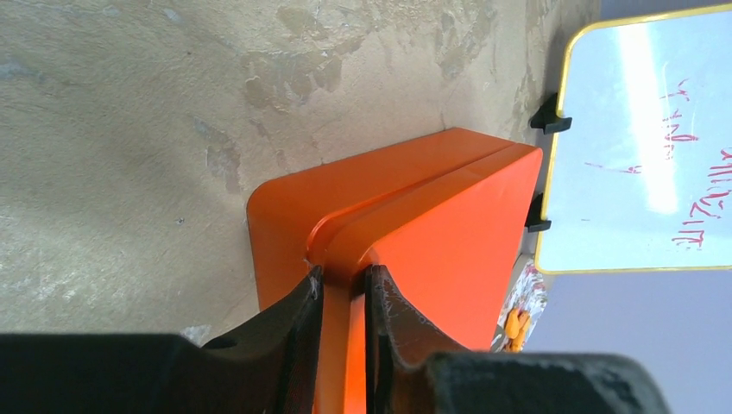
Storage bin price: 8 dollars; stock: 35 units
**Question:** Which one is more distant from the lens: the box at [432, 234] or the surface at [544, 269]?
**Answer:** That would be the surface at [544, 269].

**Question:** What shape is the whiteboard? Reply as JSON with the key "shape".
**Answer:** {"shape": "rectangle"}

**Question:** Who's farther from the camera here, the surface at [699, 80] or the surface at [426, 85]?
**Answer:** Looks like the surface at [699, 80].

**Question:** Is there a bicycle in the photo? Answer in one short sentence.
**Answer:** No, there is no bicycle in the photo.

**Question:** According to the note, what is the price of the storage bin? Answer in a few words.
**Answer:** 8 dollars

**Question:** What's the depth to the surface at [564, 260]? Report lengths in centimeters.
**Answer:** Roughly 53.2 centimetres.

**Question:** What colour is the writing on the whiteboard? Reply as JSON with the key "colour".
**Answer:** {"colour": "red"}

